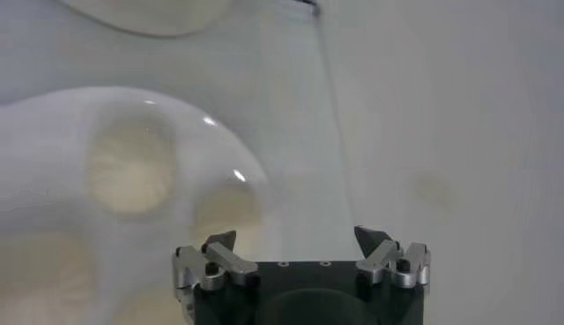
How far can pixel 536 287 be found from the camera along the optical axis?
325 millimetres

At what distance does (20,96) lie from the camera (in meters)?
0.25

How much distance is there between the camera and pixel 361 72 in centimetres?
48.9

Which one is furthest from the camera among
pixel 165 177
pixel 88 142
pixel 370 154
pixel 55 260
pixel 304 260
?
pixel 370 154

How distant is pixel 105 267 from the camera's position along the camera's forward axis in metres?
0.26

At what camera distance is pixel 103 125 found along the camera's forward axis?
268 mm

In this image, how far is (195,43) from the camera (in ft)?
1.20

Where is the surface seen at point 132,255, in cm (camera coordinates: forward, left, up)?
(27.1, 14.2, -8.2)

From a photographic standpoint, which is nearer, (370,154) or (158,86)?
(158,86)

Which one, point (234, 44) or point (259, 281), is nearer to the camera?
point (259, 281)

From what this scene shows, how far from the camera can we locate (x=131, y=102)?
27.9 centimetres

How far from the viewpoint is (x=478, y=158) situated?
0.36 metres

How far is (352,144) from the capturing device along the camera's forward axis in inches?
20.08

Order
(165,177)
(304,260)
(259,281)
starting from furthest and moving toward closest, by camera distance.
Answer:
(304,260), (165,177), (259,281)

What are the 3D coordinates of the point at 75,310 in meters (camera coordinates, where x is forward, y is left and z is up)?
(0.236, 0.172, -0.117)

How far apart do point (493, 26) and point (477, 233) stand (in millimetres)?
253

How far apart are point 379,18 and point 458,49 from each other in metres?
0.14

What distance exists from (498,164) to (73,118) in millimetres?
454

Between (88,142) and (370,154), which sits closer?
(88,142)

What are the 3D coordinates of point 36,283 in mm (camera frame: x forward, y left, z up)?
(225, 193, -90)

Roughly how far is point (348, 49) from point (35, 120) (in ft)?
1.48

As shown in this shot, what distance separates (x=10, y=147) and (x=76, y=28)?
137 millimetres

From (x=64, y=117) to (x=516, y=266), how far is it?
0.50m
